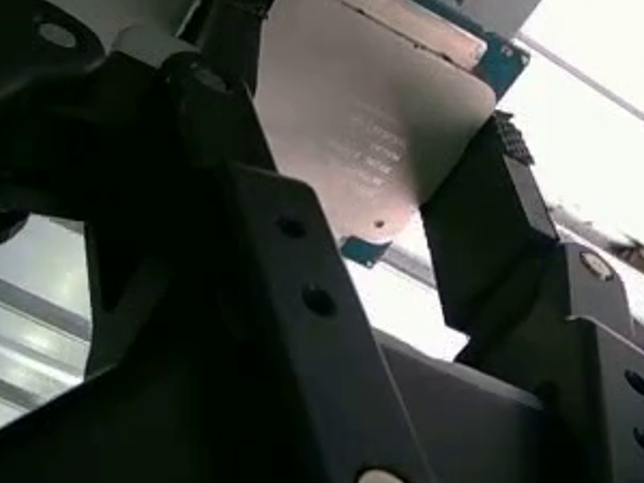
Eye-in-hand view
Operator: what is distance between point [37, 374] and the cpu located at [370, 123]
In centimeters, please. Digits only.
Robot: 19.0
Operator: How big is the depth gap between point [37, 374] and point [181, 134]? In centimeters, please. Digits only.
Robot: 19.2
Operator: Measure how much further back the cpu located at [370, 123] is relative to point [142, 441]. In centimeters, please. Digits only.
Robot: 7.5
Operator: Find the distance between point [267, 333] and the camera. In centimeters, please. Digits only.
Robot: 7.5
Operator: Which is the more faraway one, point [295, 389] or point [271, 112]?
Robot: point [271, 112]
